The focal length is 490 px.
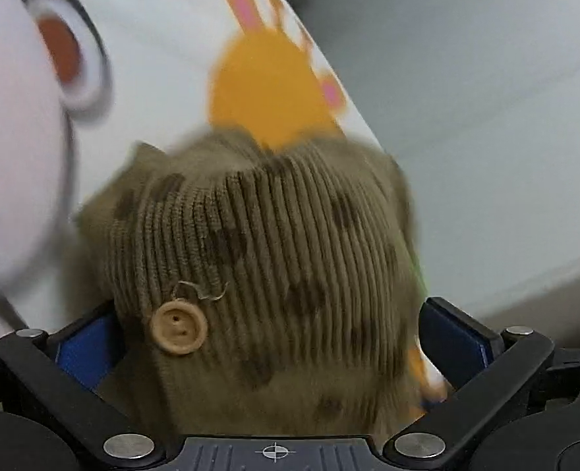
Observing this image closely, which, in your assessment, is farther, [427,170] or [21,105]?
[427,170]

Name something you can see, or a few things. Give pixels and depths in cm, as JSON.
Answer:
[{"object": "brown spotted cardigan", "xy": [265, 249], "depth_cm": 12.2}, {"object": "tan button", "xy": [179, 327], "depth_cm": 11.9}]

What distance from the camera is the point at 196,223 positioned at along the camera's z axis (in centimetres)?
12.2

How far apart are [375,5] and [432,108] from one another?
45.6 centimetres

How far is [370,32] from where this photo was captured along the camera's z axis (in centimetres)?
126.4

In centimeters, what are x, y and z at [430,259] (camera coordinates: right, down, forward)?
(26.7, 4.9, 91.9)

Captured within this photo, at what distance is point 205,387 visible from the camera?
121mm

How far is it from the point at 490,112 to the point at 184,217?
0.969 metres

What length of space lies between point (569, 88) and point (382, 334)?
94.8 centimetres

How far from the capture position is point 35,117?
17.1 cm

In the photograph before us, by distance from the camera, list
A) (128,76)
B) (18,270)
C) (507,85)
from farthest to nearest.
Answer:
(507,85)
(128,76)
(18,270)

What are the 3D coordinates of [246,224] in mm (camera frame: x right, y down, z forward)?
(-11, -3, 122)

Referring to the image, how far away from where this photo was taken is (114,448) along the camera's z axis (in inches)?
2.50

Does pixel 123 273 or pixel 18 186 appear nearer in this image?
pixel 123 273

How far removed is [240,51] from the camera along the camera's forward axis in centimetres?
34.4

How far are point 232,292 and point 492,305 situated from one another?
0.780m

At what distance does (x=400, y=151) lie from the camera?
1.053m

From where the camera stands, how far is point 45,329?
14.7cm
